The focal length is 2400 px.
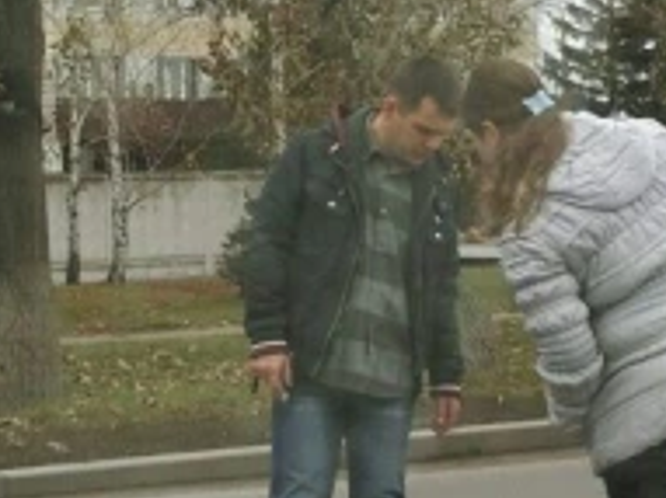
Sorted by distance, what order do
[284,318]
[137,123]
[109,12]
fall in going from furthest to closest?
1. [137,123]
2. [109,12]
3. [284,318]

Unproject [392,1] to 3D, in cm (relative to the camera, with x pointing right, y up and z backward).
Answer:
(44, 187, -1808)

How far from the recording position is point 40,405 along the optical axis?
15.7 metres

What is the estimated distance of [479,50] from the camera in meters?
18.2

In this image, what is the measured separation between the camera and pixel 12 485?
42.2ft

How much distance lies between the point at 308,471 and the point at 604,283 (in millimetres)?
1466

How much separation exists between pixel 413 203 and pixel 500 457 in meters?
7.62

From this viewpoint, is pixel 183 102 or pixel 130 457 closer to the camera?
pixel 130 457

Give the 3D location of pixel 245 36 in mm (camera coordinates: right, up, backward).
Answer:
(-668, 1629, -18413)

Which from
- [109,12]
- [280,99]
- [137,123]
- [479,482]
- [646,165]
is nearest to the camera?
[646,165]

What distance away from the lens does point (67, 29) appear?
54.1ft

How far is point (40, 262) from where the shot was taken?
16.0 metres

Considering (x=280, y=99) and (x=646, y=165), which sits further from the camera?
(x=280, y=99)

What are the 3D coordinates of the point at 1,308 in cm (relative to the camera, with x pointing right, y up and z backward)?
(-215, -38, -1588)

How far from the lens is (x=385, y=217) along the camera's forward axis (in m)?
6.87

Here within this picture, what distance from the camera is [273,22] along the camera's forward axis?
17765 millimetres

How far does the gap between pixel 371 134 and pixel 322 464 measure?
3.12 feet

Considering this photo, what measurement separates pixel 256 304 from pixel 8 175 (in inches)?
367

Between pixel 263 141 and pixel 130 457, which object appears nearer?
pixel 130 457

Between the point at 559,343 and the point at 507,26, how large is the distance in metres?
12.9

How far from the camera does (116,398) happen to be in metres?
16.5

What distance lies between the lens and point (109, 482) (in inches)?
520

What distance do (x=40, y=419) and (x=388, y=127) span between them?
27.6ft
